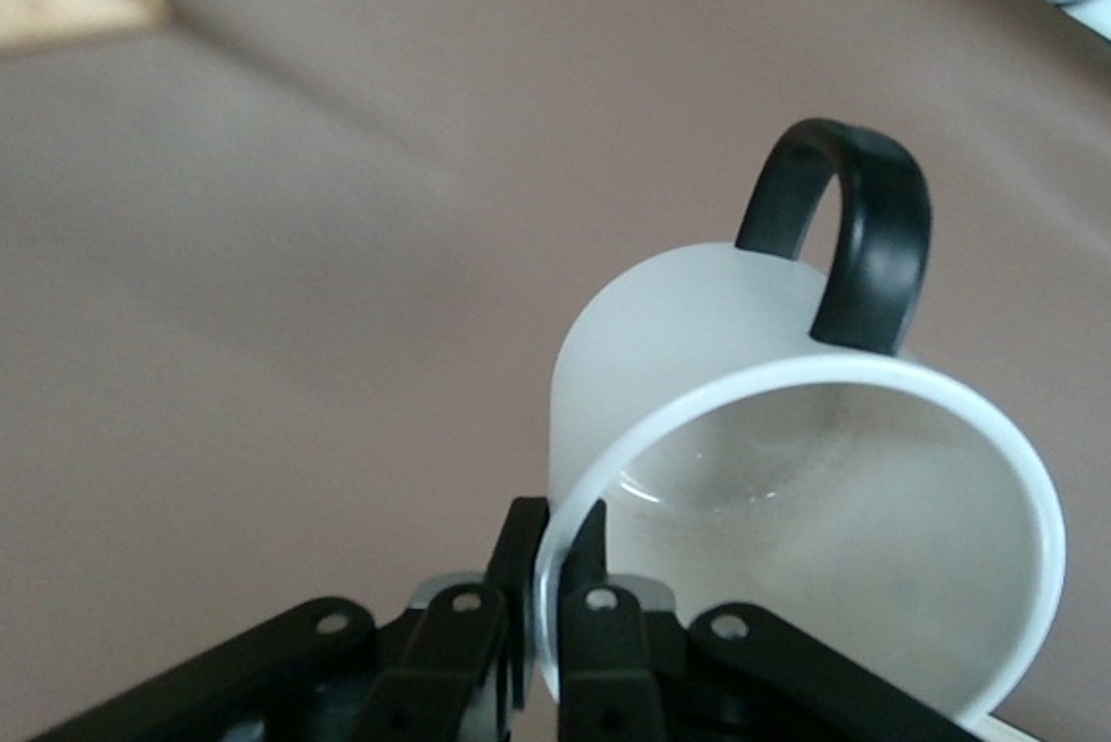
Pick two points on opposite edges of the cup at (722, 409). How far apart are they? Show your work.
Real size ≈ 9.3 cm
Opposite edges: (553, 396), (1021, 432)
Size in the image = sqrt((1021 - 553)^2 + (432 - 396)^2) = 469 px
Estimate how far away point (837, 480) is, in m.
0.200
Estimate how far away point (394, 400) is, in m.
0.437
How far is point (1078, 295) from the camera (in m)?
0.481
